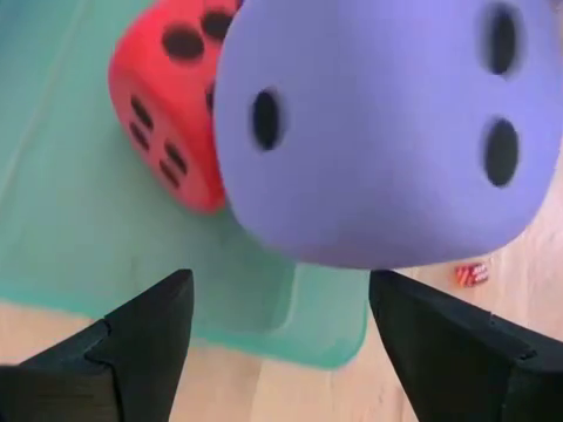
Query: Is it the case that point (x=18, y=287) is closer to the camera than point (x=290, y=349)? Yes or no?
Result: Yes
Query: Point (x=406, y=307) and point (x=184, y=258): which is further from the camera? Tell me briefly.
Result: Point (x=184, y=258) is the more distant one.
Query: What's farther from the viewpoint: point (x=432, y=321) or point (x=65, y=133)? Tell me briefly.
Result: That would be point (x=65, y=133).
